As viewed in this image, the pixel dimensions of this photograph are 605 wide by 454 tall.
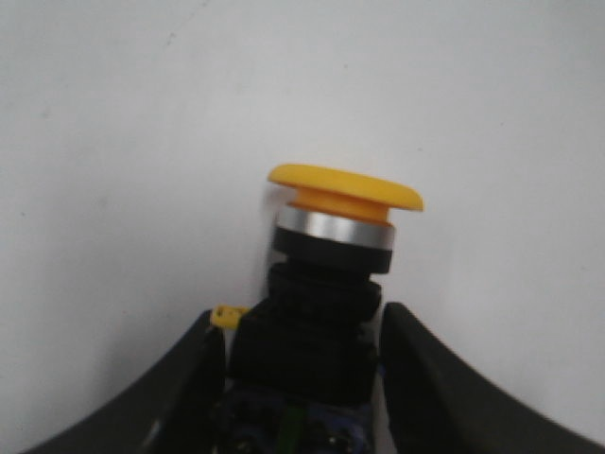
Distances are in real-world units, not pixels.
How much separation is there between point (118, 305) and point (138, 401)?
60 millimetres

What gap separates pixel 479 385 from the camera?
77 millimetres

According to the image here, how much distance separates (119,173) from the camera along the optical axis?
127 millimetres

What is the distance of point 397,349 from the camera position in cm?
10.5

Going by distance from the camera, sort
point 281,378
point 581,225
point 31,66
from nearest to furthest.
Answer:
point 281,378
point 31,66
point 581,225

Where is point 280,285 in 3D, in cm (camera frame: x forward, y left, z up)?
(10.4, 0.4, -1.5)

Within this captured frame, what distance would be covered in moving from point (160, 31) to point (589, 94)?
0.130 meters

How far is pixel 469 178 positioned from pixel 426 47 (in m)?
0.041

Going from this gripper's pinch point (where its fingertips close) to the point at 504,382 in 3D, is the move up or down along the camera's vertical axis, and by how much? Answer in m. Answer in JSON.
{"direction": "down", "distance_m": 0.020}

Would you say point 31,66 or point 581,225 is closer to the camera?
point 31,66

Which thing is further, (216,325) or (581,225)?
(581,225)

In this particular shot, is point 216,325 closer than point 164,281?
Yes

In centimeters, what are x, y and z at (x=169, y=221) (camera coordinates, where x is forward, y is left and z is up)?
(13.0, 3.6, -0.2)

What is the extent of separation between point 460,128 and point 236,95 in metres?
0.067

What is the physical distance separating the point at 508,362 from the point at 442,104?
0.269ft

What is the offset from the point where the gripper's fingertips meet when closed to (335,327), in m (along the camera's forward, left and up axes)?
(-0.016, -0.005, 0.008)

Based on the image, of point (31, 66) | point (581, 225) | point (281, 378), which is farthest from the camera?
point (581, 225)

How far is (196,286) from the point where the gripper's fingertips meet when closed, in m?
0.037

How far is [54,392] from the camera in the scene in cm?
12.7

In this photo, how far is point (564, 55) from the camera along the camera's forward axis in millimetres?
145

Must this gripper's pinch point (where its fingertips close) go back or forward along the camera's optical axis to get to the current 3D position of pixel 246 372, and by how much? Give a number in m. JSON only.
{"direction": "back", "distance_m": 0.033}

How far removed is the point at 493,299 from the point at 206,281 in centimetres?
8.7

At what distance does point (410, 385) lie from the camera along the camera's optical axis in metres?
0.078

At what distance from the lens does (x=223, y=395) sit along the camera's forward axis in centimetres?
7.6

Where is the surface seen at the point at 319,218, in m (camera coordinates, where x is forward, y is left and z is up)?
(0.101, -0.004, 0.000)

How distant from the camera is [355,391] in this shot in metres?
0.087

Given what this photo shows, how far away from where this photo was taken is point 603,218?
0.488 ft
